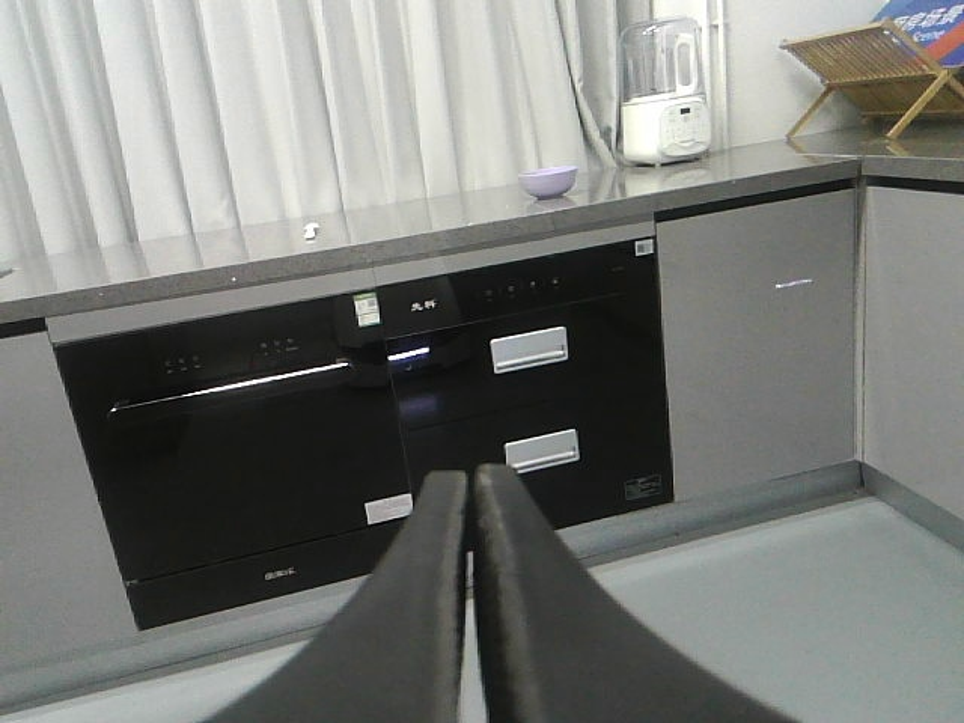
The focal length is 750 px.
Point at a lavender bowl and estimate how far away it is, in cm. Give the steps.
Position in the image: (549, 181)
Opposite edges: (522, 187), (576, 180)
Apparent size = √((576 - 522)² + (187 - 180)²) = 54 px
True size ≈ 11.8 cm
Distance from the camera = focal length · true size / apparent size = 750 · 11.8 / 54 = 163.9 cm
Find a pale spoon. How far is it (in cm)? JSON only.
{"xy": [312, 232], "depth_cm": 160.5}
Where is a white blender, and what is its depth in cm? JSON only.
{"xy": [661, 92], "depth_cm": 200.3}
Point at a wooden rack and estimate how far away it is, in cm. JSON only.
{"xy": [883, 68], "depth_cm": 190.0}
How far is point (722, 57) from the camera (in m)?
2.109
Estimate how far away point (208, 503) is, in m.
1.493
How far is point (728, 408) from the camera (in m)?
1.700
